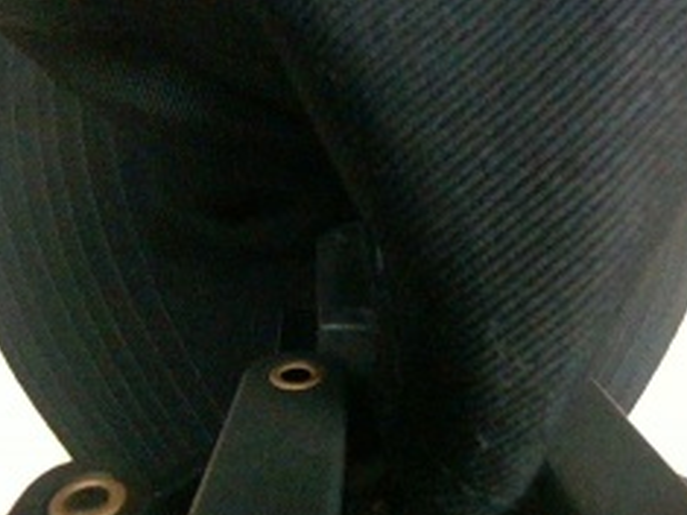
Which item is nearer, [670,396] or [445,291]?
[445,291]

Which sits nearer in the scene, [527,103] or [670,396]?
[527,103]

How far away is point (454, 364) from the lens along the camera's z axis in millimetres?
63

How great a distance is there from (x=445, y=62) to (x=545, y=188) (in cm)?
1.4

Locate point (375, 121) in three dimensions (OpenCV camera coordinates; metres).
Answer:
(0.003, -0.012, 0.058)

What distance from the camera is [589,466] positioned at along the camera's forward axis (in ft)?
0.214

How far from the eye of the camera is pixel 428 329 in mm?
63

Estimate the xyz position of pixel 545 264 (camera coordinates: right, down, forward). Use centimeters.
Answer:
(1.8, 0.1, 5.8)

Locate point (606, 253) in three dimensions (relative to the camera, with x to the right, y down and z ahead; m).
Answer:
(0.024, 0.000, 0.058)

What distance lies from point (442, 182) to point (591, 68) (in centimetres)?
1.6

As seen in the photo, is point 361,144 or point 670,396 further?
point 670,396

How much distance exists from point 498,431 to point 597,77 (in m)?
0.035

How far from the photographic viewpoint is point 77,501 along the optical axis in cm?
6.1

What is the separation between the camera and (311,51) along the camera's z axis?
58mm

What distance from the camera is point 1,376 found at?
0.258 meters

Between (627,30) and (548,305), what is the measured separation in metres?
0.025

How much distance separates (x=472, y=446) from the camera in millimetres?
65

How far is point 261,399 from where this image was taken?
0.244 feet

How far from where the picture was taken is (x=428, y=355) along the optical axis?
0.211ft
